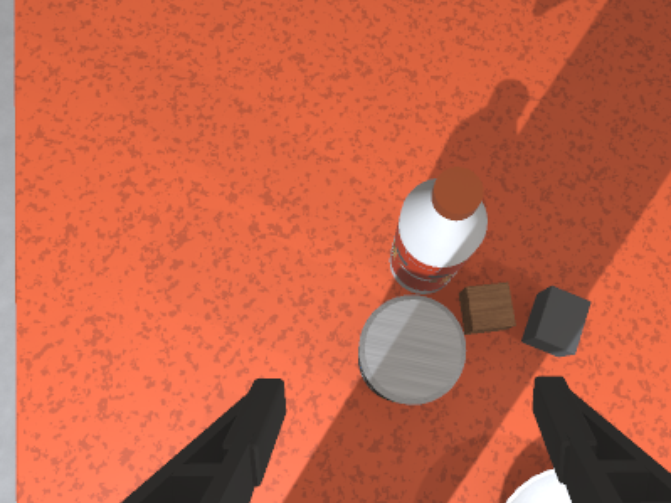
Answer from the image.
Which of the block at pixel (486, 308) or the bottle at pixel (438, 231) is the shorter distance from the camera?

The bottle.

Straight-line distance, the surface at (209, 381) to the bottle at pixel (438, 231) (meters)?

About 0.25m.

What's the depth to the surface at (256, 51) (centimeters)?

About 56cm.

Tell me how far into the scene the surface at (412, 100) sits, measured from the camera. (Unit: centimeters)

About 54cm.

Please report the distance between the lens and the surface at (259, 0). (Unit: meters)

About 0.58m.

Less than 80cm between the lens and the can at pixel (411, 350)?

Yep.

